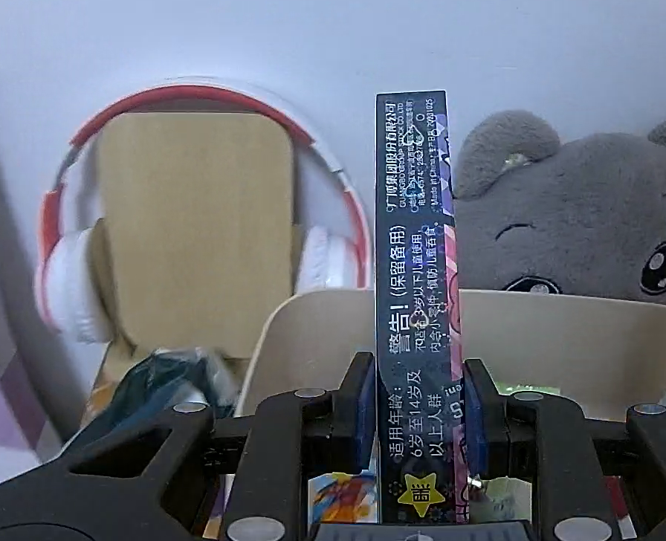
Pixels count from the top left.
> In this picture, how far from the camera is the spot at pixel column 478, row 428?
10.6 cm or so.
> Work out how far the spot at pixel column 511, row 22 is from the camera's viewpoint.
It's roughly 28.0 cm from the lens.
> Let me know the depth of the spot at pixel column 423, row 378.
About 13.0 cm.
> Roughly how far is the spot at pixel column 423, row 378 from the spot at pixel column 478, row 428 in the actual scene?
It comes to 2.6 cm.
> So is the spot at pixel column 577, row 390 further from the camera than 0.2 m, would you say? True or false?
true
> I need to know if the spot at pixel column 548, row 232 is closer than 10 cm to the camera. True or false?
false
